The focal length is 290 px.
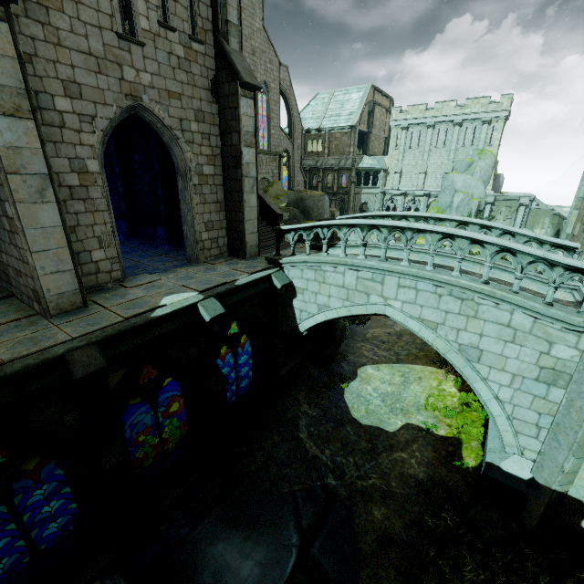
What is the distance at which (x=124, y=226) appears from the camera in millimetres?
15758

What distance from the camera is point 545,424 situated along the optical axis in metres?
7.55

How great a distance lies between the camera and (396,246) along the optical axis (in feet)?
37.2

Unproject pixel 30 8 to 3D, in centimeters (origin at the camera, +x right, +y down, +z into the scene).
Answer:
(-555, -602, 620)

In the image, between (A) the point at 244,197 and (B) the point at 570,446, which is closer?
(B) the point at 570,446

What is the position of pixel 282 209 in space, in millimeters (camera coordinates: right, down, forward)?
(-586, -5051, 17859)

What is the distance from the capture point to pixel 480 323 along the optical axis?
7.73 m

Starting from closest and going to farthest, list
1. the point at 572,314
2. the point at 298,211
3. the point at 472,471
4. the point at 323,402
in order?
the point at 572,314 → the point at 472,471 → the point at 323,402 → the point at 298,211

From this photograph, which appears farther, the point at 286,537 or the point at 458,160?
the point at 458,160

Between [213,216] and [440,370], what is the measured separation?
12.7 m

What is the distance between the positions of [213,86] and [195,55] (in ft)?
3.11

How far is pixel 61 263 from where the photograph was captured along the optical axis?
6770 mm

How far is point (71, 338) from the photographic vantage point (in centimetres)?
597

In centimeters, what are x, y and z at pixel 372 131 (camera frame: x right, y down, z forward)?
(1281, -2540, 4631)

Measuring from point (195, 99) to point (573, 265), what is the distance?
11.5 m

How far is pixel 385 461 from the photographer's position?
1048cm

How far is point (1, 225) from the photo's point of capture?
678 cm

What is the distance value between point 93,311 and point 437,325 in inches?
361

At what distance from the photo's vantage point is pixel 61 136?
709 cm

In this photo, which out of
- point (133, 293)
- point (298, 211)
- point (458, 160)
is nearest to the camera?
point (133, 293)

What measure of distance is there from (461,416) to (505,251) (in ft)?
24.7

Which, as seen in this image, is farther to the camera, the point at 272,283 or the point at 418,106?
the point at 418,106

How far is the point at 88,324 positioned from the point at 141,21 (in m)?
8.21
